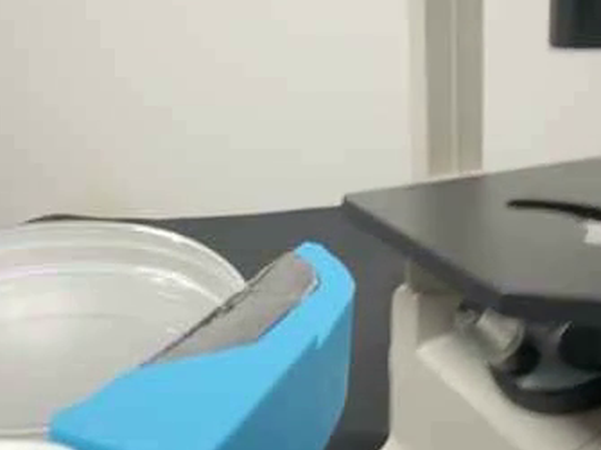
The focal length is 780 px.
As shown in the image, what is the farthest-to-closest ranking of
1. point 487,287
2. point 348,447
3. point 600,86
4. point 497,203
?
1. point 600,86
2. point 348,447
3. point 497,203
4. point 487,287

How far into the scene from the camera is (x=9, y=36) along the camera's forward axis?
43.99 inches

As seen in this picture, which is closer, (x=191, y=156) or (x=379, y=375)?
(x=379, y=375)

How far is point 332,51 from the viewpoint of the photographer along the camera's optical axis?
1.120 metres

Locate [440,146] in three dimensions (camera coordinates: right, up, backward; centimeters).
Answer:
(9.0, 5.1, -49.6)

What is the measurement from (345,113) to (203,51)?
0.226m

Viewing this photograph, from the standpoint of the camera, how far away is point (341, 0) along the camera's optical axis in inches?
43.19

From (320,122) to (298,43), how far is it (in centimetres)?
12.0

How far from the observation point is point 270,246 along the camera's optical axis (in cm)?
103.5

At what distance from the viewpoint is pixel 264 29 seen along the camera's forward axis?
111.0cm

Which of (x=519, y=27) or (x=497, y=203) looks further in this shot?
(x=519, y=27)

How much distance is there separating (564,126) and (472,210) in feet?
2.357

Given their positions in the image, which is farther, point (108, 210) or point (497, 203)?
point (108, 210)

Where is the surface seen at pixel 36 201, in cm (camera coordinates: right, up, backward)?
(-39.9, 3.6, -119.5)

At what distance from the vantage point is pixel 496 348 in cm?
37.2

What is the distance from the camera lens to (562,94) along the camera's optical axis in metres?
1.038

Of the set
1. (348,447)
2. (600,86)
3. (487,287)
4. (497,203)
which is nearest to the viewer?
(487,287)

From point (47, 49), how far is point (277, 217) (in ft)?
1.344

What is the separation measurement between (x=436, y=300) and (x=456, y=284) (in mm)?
143

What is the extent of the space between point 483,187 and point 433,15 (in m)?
0.112

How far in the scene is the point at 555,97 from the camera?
3.420 feet

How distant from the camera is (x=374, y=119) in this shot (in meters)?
1.152

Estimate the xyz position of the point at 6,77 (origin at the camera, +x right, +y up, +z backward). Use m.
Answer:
(-0.425, 0.214, -1.136)
